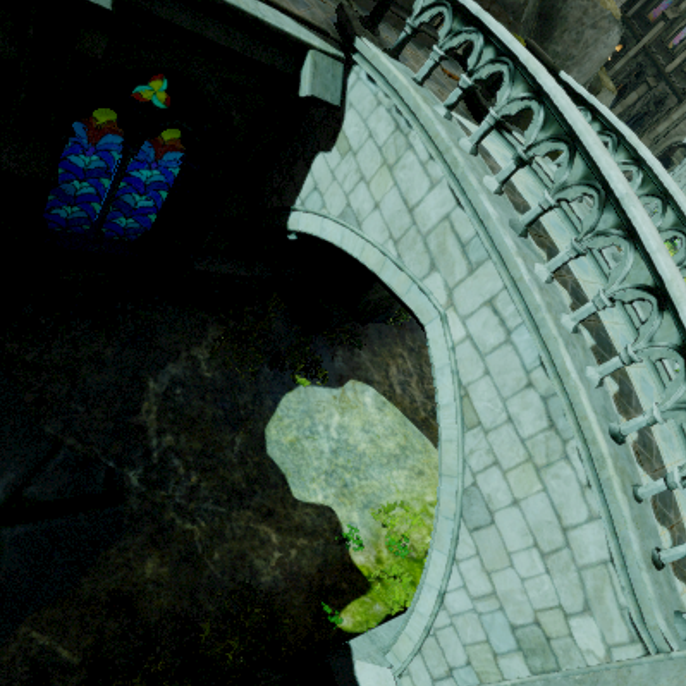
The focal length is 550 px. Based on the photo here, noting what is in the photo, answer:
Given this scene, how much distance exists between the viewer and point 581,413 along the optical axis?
18.7 ft

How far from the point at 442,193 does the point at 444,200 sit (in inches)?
3.7

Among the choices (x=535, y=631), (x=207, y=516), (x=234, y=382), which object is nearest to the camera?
(x=535, y=631)

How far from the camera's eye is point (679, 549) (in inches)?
205

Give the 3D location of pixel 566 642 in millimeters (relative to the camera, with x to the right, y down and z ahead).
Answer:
(2589, 3459, 5812)

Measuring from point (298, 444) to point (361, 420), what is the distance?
83.3 inches

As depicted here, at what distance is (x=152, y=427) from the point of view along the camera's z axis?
402 inches

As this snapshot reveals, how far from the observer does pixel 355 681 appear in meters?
7.58

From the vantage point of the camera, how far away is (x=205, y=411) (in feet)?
36.1

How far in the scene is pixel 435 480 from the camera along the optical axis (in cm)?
1325

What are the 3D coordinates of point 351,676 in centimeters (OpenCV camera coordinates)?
(13, 502, 762)

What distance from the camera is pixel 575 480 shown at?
19.2 feet

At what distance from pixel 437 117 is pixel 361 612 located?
27.6ft

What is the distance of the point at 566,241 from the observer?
8846 millimetres

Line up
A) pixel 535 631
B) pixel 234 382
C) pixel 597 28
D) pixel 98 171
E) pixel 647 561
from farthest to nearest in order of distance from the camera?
pixel 98 171 > pixel 597 28 > pixel 234 382 > pixel 535 631 > pixel 647 561

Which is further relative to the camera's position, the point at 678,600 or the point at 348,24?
the point at 348,24

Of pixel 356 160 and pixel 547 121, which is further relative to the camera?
pixel 356 160

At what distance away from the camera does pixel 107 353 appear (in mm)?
10560

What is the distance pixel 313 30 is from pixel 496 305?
15.4 feet

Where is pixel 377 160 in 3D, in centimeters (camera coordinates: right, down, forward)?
(52, -251, 826)

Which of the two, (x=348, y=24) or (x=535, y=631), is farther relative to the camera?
(x=348, y=24)

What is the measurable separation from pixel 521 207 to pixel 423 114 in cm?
211

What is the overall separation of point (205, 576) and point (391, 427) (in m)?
6.12
